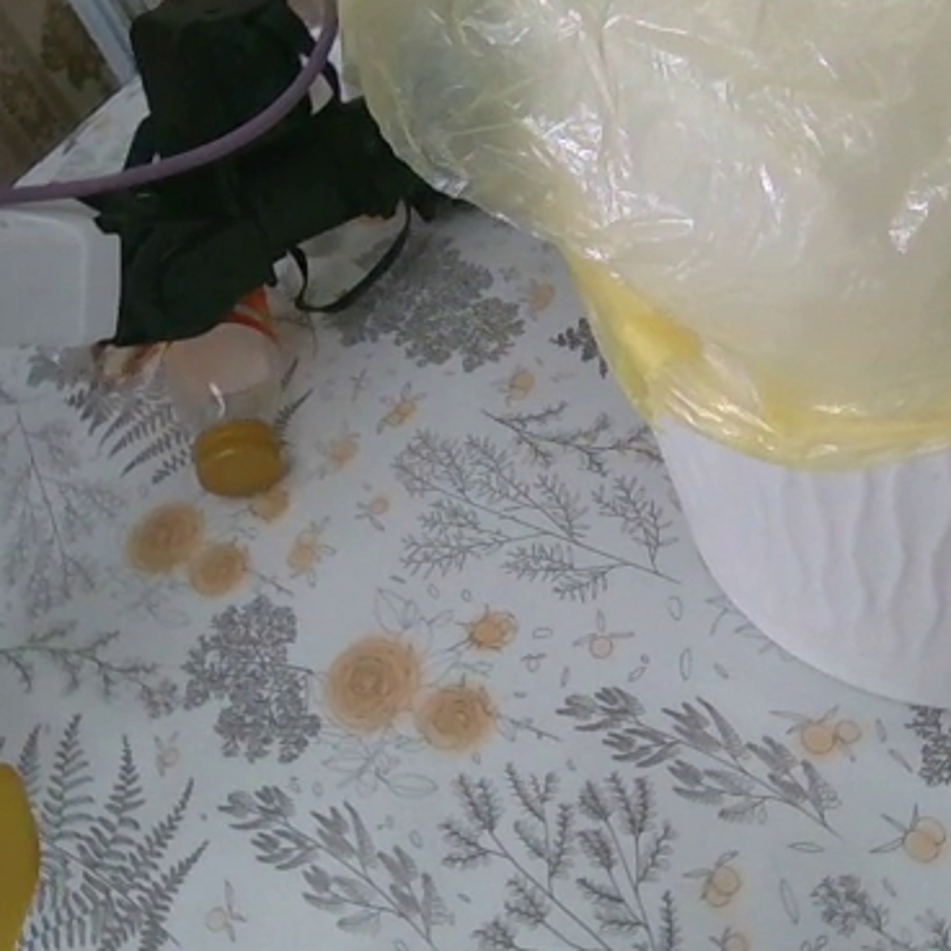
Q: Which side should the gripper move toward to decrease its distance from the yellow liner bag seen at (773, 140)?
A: right
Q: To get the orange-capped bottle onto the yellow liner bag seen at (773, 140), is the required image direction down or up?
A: up
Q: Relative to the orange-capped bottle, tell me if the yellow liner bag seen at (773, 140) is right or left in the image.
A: right
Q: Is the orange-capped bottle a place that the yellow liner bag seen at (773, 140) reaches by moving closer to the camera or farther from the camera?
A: farther
